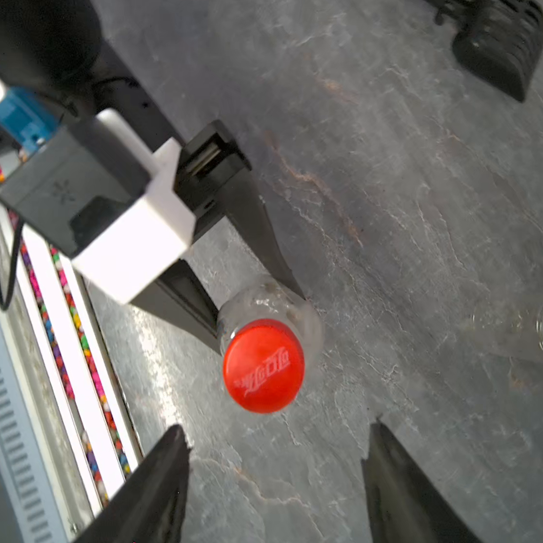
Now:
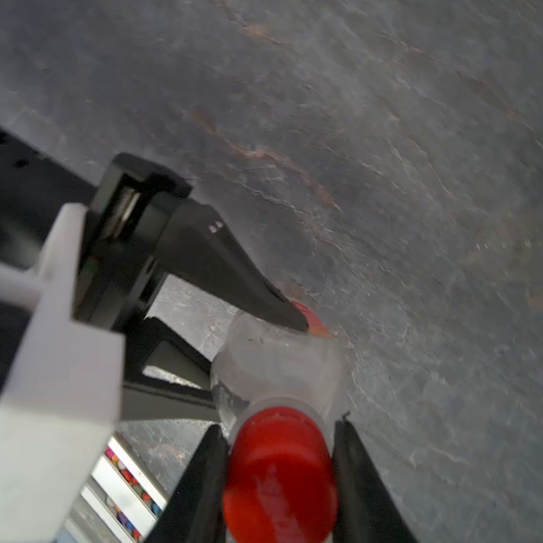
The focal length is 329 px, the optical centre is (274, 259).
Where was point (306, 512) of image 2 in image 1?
on the gripper
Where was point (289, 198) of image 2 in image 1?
[321, 222]
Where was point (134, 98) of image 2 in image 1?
[219, 104]
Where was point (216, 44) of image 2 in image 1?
[296, 85]
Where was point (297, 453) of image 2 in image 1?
moved
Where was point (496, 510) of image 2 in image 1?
out of view
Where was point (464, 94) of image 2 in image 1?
[489, 186]
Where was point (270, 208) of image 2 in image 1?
[303, 225]
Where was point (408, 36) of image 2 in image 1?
[453, 126]
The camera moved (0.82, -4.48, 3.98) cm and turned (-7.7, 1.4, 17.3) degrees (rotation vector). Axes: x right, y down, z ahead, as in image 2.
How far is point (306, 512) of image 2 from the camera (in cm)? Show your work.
Same point in image 1: it moves with the camera, so can't triangulate
Depth by eye ≈ 6.6 cm
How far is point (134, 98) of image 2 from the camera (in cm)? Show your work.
Same point in image 1: (219, 104)
Lens distortion: small, but non-square pixels can throw off triangulation
Depth by eye ≈ 32.2 cm
